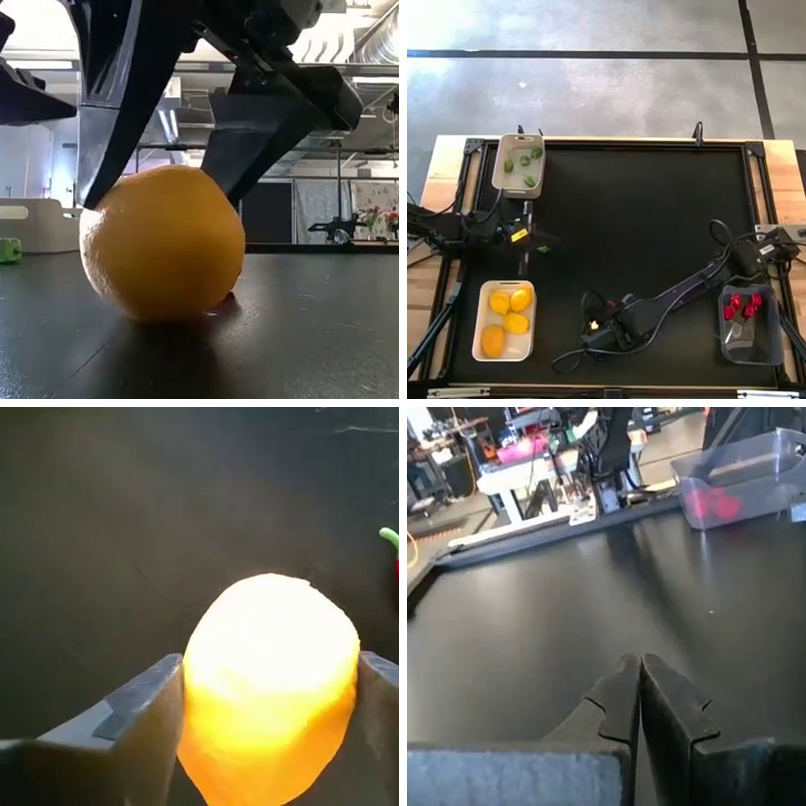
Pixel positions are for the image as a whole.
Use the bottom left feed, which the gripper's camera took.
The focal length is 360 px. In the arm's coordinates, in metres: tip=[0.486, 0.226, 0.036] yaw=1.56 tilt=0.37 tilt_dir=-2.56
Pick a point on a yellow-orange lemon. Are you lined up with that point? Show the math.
Yellow-orange lemon: at (270, 683)
Where the gripper would land: (277, 668)
Offset right in the image ≈ 0.000 m
Offset up in the image ≈ 0.000 m
Image right, in the arm's axes = (cos(yaw), sin(yaw)) = (cos(1.56), sin(1.56)) = (0.011, 1.000)
Image up, in the arm's axes = (-sin(yaw), cos(yaw)) = (-1.000, 0.011)
Move = offset right * image right + offset up * image up = 0.000 * (0.011, 1.000) + 0.000 * (-1.000, 0.011) = (0.000, 0.000) m
Target = tip + move = (0.486, 0.226) + (0.000, 0.000) = (0.486, 0.226) m
Distance to move = sqrt(0.000^2 + 0.000^2) = 0.000 m
Lined up (within 0.02 m)? 0.000 < 0.02, so yes
